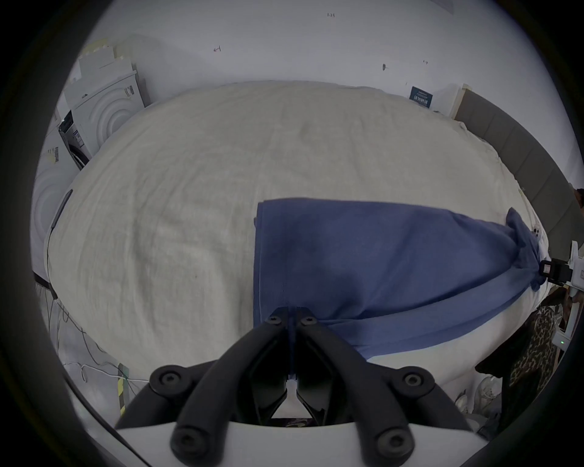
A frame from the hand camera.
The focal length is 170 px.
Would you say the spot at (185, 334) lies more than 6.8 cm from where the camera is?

yes

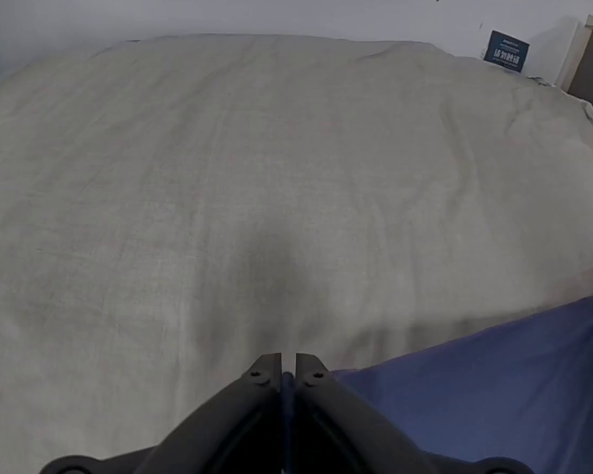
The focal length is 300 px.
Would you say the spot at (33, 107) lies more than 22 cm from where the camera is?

yes

